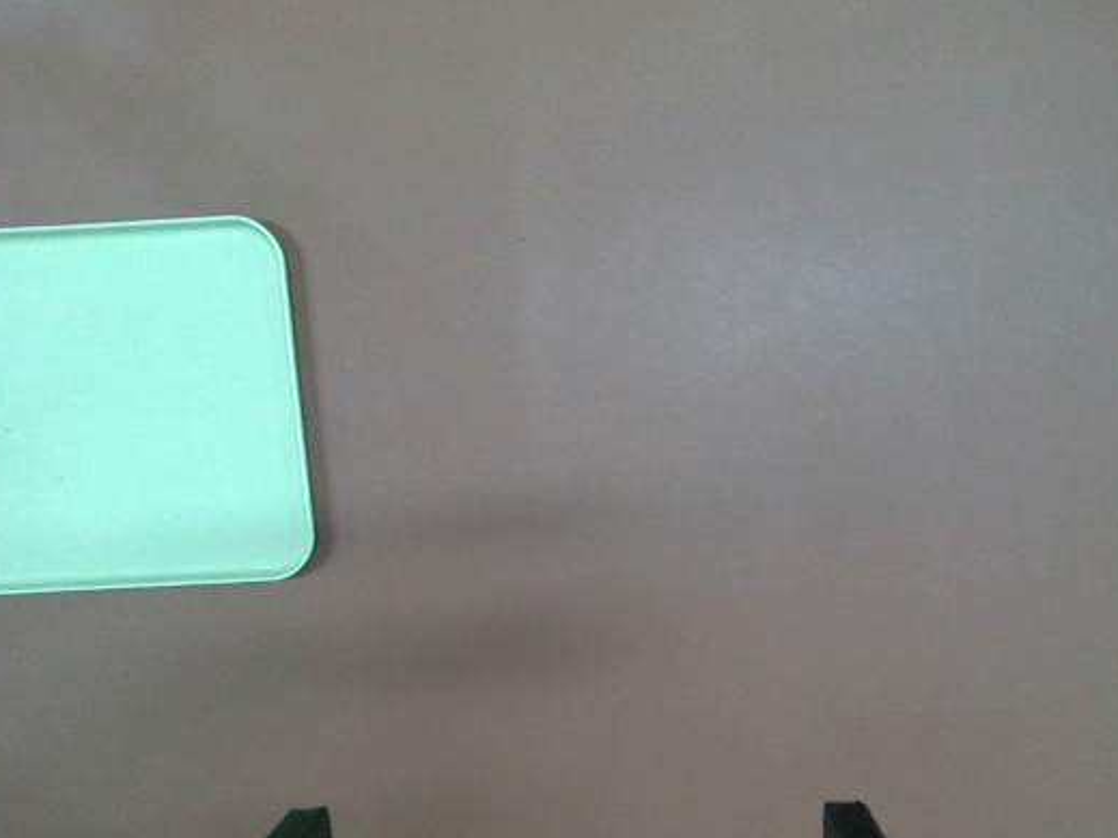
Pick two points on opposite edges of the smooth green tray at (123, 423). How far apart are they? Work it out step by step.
Physical size: about 26.5 cm
Opposite edges: (109, 225), (128, 584)
Apparent size = sqrt((128 - 109)^2 + (584 - 225)^2) = 360 px
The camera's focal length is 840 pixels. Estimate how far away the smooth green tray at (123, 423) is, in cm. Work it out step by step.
Depth = focal length * physical size / apparent size = 840 * 26.5 / 360 = 61.8 cm
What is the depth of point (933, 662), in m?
0.639
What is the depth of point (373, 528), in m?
0.629
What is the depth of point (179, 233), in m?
0.595
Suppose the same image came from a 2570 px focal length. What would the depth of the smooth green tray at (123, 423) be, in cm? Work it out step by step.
Depth = focal length * physical size / apparent size = 2570 * 26.5 / 360 = 189.2 cm
